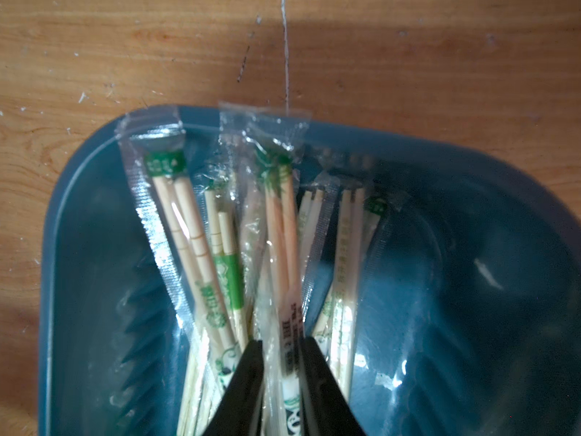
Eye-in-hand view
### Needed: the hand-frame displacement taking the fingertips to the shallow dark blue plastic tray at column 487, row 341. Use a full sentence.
The TCP reaches the shallow dark blue plastic tray after a tool-frame translation of 0.074 metres to the right, 0.010 metres up and 0.003 metres back.

